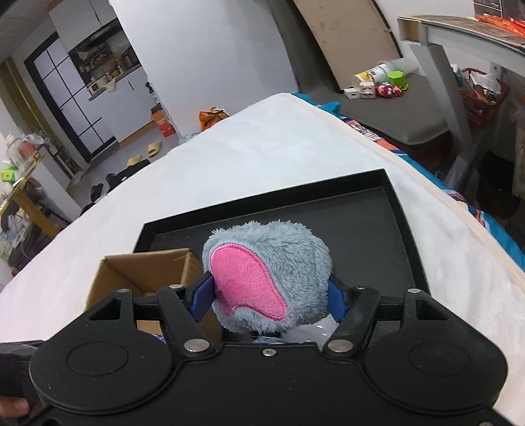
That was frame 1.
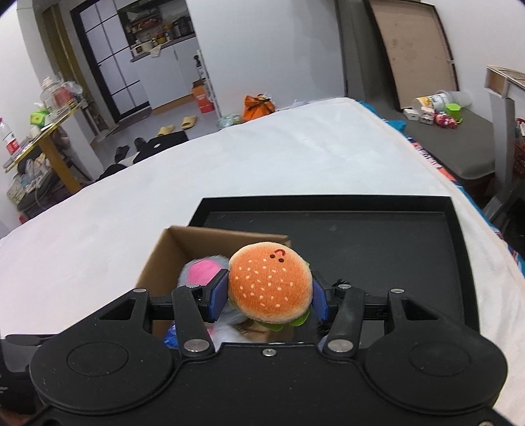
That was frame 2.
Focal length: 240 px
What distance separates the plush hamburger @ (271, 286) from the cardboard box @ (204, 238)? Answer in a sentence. Measured point to point, the plush hamburger @ (271, 286) and the cardboard box @ (204, 238) are 16.2 cm apart.
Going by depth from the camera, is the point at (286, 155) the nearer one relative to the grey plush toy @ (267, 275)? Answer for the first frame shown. no
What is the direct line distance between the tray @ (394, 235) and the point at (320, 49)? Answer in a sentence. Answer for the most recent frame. The distance of the tray @ (394, 235) from the point at (320, 49) is about 146.7 cm.
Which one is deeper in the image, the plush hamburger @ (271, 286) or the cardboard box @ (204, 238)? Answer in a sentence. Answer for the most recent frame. Between the plush hamburger @ (271, 286) and the cardboard box @ (204, 238), the one that lies farther from the camera is the cardboard box.
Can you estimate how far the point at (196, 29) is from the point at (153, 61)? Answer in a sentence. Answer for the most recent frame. In the real scene, the point at (153, 61) and the point at (196, 29) are separated by 128.6 cm, point to point.
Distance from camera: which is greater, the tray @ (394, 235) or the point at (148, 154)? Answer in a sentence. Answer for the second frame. Checking the tray @ (394, 235) against the point at (148, 154), the farther from the camera turns out to be the point at (148, 154).
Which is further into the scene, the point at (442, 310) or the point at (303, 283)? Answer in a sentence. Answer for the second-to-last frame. Of the point at (442, 310) and the point at (303, 283), the camera is farther from the point at (303, 283).
